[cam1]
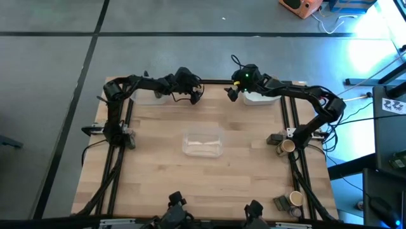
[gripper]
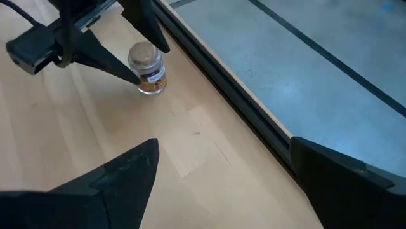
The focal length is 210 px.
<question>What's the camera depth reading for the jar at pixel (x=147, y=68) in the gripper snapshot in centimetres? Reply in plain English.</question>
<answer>Somewhere near 23.7cm.</answer>
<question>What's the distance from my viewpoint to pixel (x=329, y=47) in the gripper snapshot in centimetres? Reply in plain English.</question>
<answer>Looks like 155.6cm.</answer>
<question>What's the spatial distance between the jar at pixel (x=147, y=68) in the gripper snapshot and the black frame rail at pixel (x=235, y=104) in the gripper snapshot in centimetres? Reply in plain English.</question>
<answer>About 11.5cm.</answer>
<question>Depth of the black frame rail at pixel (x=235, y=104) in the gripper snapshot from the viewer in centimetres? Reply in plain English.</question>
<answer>Somewhere near 26.3cm.</answer>
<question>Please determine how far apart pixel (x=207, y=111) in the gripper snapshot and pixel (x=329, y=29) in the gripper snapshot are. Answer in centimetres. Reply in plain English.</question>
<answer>186.2cm or so.</answer>
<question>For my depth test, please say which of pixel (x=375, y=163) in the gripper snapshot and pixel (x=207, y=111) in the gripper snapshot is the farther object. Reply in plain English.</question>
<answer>Pixel (x=375, y=163) in the gripper snapshot is the more distant one.</answer>
